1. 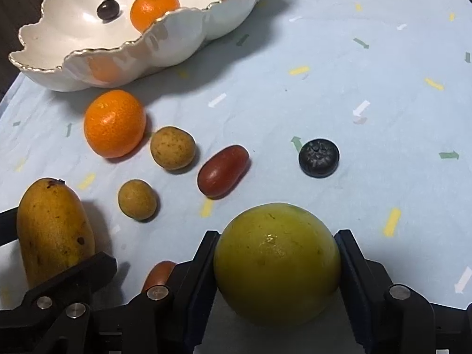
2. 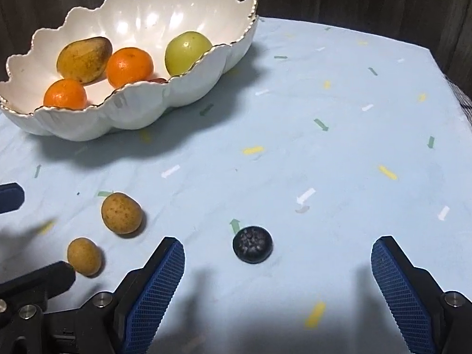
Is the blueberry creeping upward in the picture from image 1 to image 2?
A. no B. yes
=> A
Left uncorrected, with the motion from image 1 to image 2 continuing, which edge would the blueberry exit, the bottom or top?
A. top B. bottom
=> B
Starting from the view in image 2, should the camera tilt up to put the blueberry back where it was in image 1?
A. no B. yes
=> A
